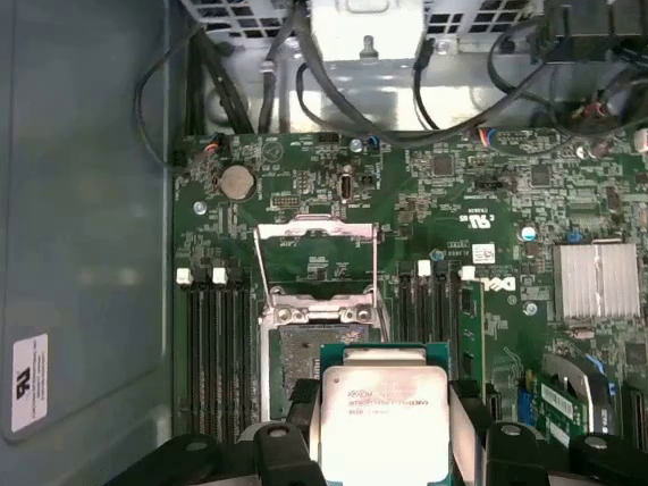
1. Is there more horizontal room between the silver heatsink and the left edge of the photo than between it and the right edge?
yes
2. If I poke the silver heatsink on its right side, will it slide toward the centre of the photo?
yes
